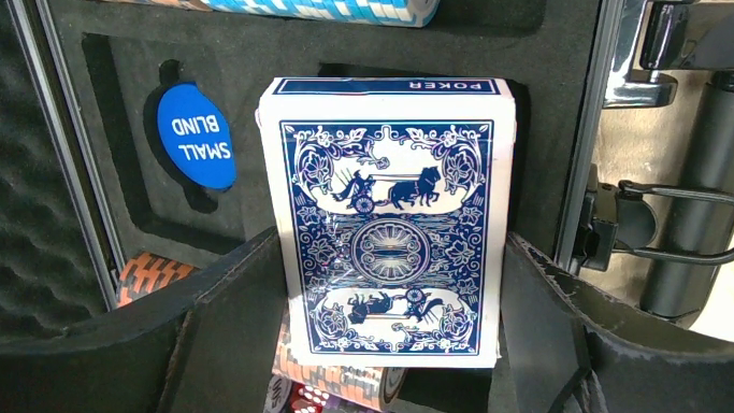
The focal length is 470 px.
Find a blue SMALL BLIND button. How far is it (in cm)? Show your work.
Location: (196, 136)
Edge pixels: (171, 86), (222, 189)
Size in the image = √((222 - 171)² + (189 - 86)²) = 115 px
True size ≈ 4.9 cm
Distance from the camera = focal length · true size / size in the image = 470 · 4.9 / 115 = 20.0 cm
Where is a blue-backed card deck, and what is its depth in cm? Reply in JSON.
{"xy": [387, 235], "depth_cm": 13.0}
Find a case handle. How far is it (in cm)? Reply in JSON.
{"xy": [714, 151], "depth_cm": 14.7}
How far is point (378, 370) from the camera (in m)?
0.173
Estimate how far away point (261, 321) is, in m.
0.113
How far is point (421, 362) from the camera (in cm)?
15.0
